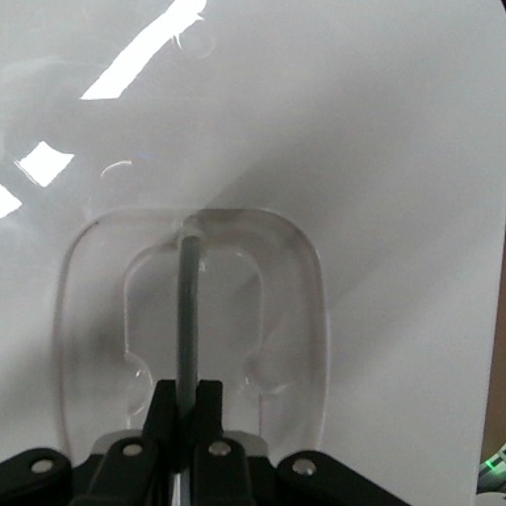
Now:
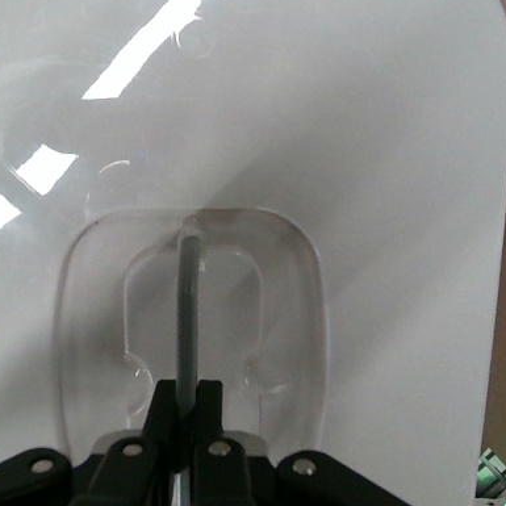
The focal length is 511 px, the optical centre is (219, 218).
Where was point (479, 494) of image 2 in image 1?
[492, 490]
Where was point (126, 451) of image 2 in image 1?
on the gripper
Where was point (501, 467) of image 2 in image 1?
out of view
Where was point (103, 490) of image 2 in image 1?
on the gripper
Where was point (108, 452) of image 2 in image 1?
on the gripper
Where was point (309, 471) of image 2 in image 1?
on the gripper
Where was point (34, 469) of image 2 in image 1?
on the gripper
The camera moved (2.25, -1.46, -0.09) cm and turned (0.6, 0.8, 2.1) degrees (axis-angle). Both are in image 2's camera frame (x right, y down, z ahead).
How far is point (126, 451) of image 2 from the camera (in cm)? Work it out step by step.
Same point in image 1: it moves with the camera, so can't triangulate
Estimated depth ~ 11.6 cm
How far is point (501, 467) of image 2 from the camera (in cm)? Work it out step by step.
Same point in image 1: out of view, so can't triangulate
Estimated depth ~ 65.3 cm
